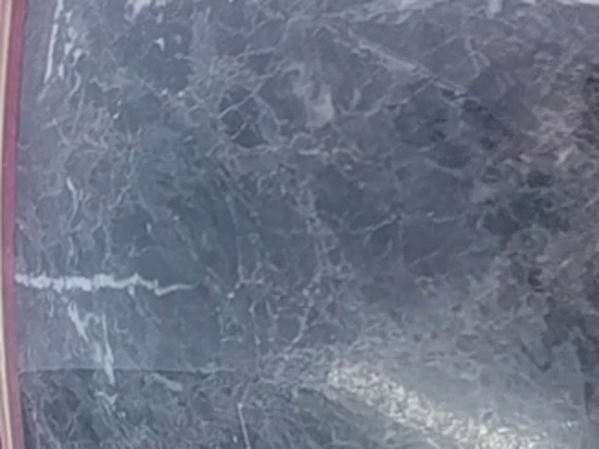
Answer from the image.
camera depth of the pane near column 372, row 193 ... 13.9 cm
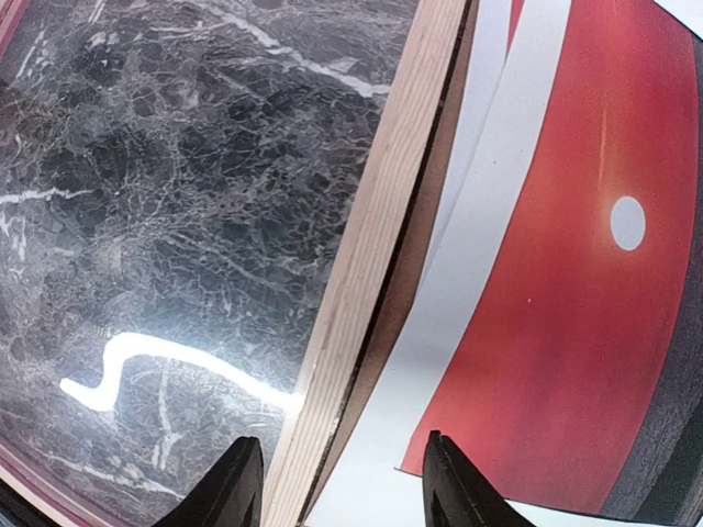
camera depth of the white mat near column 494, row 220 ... 14.9 cm
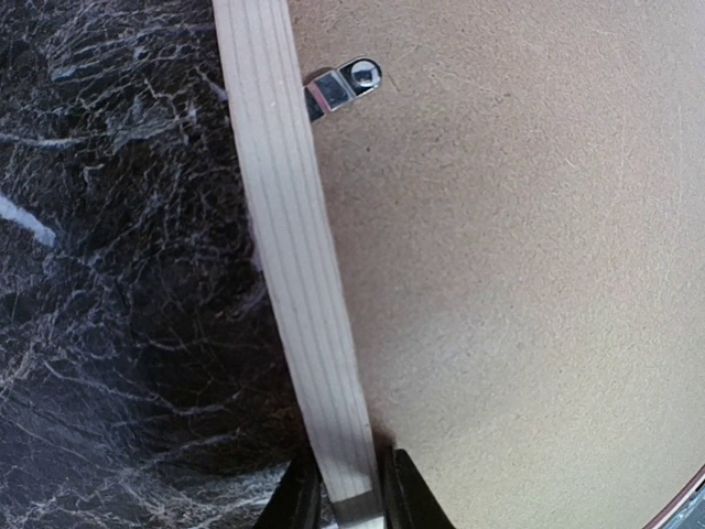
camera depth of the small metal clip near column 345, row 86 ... 7.8 cm
